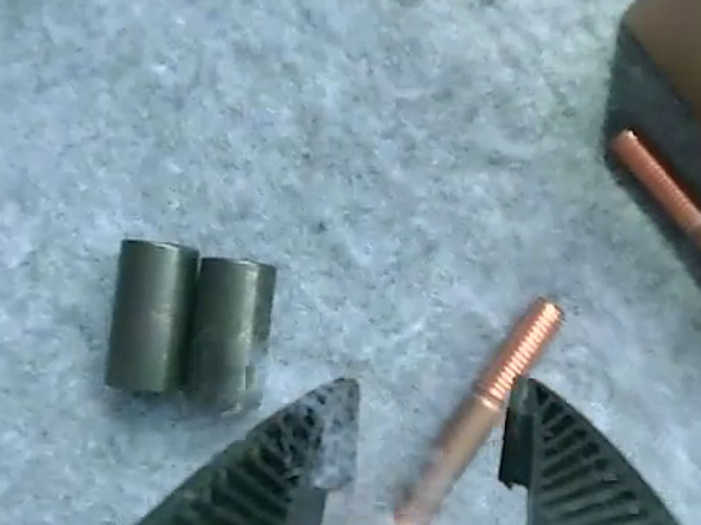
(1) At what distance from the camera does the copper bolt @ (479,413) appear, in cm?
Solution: 16.5 centimeters.
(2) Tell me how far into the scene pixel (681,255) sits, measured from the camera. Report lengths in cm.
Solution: 17.3 centimeters.
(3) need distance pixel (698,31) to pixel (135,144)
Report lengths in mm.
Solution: 137 millimeters.
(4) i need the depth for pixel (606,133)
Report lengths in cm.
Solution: 17.6 centimeters.
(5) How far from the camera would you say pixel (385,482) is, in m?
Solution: 0.173 meters.
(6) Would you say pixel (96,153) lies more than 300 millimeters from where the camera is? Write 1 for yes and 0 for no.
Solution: 0
